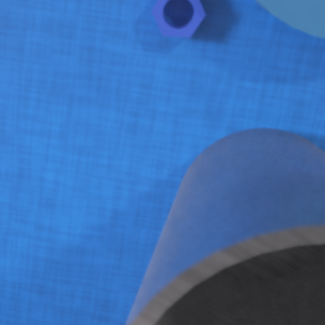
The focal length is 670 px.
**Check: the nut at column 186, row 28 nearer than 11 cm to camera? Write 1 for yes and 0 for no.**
0

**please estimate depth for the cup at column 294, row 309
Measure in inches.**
The camera is 7.5 in from the cup at column 294, row 309.

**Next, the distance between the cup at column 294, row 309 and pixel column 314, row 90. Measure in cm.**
About 6.3 cm, straight-line.

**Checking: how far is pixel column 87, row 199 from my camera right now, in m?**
Roughly 0.205 m.

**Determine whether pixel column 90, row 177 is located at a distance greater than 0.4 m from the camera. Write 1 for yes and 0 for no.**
0

